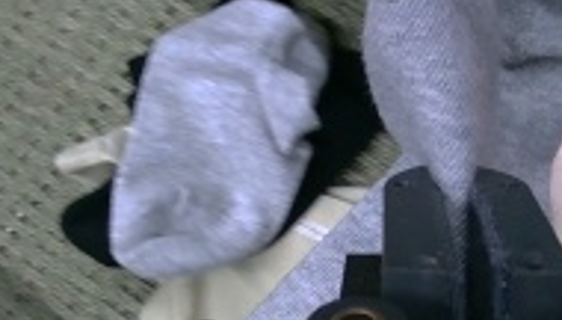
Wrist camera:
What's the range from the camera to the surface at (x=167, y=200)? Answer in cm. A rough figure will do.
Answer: 27 cm or so.
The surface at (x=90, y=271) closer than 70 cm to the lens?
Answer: Yep.
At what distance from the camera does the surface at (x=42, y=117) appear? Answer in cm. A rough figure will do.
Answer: Roughly 37 cm from the viewpoint.
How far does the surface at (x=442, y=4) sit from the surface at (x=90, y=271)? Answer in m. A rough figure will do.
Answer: Approximately 0.28 m.
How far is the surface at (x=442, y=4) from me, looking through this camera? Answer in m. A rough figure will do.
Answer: It's roughly 0.11 m from the lens.
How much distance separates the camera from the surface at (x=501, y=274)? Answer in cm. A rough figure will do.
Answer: It's about 7 cm away.
